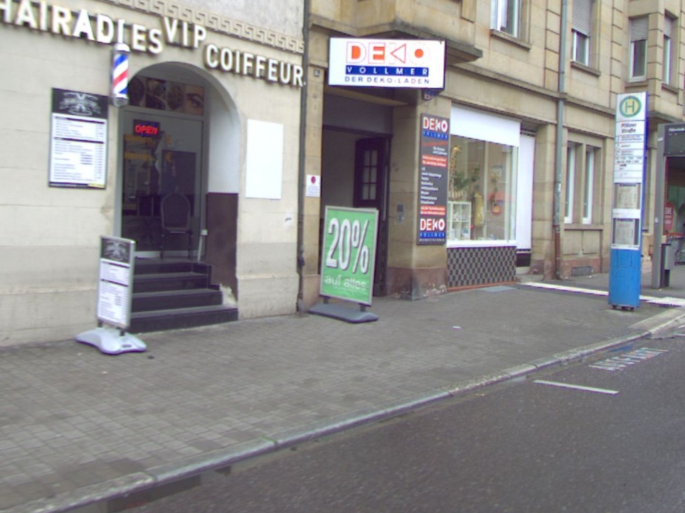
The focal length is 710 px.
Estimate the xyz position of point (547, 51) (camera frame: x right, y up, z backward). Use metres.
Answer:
(4.29, 4.22, -15.74)

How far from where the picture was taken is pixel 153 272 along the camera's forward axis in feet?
29.6

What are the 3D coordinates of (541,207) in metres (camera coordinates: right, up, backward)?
(4.29, 1.07, -16.41)

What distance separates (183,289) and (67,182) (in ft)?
7.85

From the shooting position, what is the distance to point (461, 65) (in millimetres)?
13075

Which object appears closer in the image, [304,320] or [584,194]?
[304,320]

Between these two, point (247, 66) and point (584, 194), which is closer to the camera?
point (247, 66)

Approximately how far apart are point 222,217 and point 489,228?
8110 mm

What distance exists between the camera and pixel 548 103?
15985mm

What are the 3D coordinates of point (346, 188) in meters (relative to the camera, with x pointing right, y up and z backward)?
(0.04, 1.22, -13.29)

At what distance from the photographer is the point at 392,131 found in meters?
12.5

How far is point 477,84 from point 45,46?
29.2ft

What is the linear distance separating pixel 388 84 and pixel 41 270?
569cm

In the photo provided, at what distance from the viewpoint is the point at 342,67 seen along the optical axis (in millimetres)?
10329

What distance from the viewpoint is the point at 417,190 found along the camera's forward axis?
40.5 ft

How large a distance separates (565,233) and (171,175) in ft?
31.3

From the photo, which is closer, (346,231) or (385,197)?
(346,231)

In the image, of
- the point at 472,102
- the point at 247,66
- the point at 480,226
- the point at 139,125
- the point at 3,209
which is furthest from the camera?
the point at 480,226

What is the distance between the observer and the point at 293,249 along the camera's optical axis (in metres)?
10.00

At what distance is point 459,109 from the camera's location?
13.5 metres

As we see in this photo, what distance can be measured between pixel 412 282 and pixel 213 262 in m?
4.18

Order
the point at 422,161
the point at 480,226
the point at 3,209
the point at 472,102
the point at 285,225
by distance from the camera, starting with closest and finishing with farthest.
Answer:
the point at 3,209, the point at 285,225, the point at 422,161, the point at 472,102, the point at 480,226

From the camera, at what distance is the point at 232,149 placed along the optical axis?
30.2 ft
